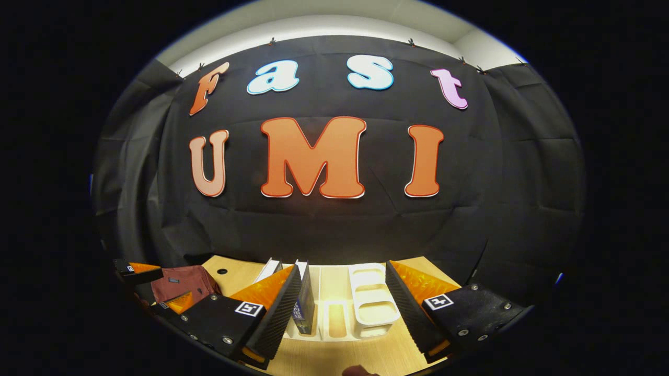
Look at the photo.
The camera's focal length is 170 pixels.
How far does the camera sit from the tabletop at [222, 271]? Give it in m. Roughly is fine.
Its depth is about 0.55 m.

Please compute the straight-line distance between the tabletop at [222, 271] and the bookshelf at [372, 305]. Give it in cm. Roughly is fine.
Looks like 65 cm.

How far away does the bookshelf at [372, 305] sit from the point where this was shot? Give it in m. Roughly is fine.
That's 0.30 m.

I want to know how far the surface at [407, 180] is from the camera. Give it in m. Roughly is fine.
Roughly 0.55 m from the viewpoint.

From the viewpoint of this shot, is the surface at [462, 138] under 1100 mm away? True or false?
True.

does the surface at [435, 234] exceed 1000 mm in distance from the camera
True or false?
False.

